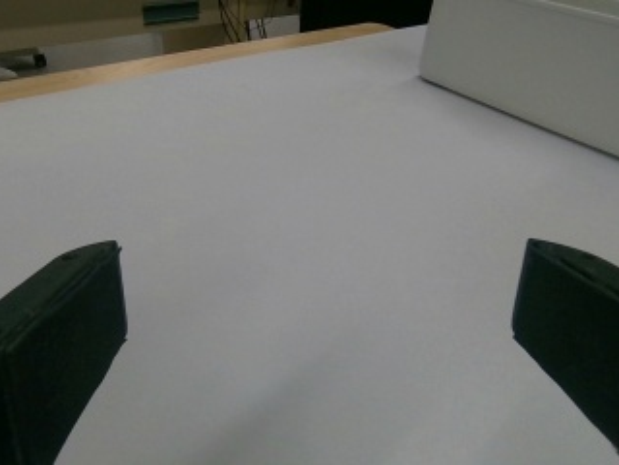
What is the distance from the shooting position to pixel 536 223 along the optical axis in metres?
0.276

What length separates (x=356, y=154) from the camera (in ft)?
1.035

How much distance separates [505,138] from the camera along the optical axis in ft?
1.209

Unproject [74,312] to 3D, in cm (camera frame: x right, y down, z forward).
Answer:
(-4.0, 1.4, 6.8)

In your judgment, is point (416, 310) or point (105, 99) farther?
point (105, 99)

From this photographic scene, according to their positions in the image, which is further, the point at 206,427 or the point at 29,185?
the point at 29,185

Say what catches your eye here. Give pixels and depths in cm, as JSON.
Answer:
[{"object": "bin", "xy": [561, 78], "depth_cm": 36.2}]

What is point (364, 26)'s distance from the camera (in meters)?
0.671

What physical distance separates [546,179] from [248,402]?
0.909 feet

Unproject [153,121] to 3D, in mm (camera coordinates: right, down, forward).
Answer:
(-120, -86, 313)

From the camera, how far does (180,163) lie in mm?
274

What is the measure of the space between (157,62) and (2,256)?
1.075 ft

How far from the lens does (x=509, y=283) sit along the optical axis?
229 millimetres

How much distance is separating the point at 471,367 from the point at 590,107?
0.282m

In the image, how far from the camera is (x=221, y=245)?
8.67 inches

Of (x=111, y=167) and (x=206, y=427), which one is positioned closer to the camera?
(x=206, y=427)

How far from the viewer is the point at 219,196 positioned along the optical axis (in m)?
0.253
